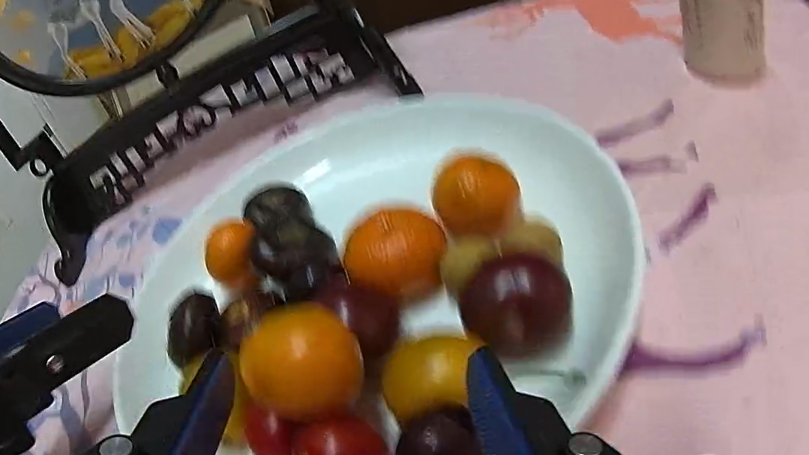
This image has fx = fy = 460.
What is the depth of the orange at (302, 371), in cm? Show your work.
Physical size ≈ 3.6 cm
Opposite edges: (284, 309), (316, 417)
Size in pixels = √((316 - 284)² + (417 - 309)²) = 113 px
Distance = focal length × physical size / size in pixels = 460 × 3.6 / 113 = 14.7 cm
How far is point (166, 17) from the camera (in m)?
0.353
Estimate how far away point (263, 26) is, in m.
1.048
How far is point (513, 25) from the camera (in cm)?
39.9
